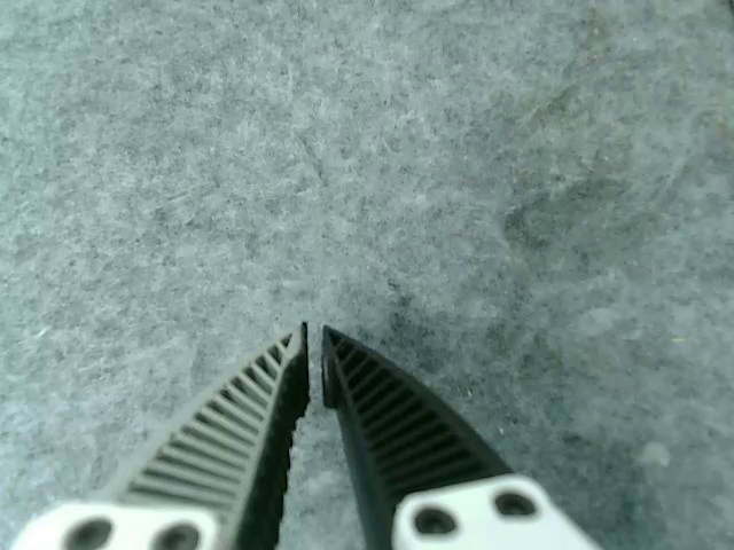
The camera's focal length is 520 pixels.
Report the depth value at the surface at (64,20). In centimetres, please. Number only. 19.6
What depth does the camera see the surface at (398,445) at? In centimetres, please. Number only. 9.4
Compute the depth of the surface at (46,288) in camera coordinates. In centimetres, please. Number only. 17.9
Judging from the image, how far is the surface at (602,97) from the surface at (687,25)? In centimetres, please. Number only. 4.1
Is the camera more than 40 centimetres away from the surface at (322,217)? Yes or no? no
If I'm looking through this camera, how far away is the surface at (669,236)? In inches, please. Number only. 6.5
